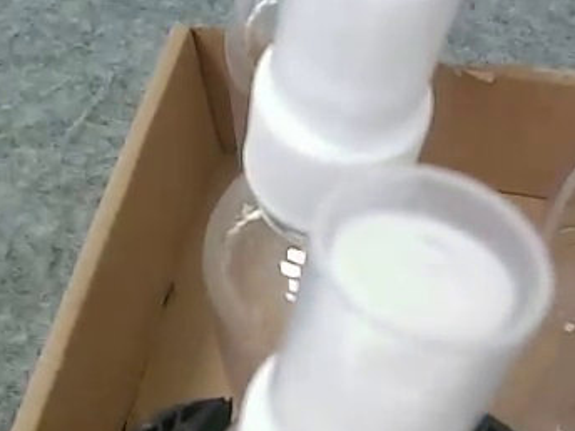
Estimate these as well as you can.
Depth to point <146, 157>, please.
Answer: 19.0 cm.
Depth to point <27, 81>, please.
Answer: 27.2 cm.
Depth to point <162, 159>, please.
Answer: 19.9 cm.
Depth to point <131, 212>, please.
Answer: 18.4 cm.
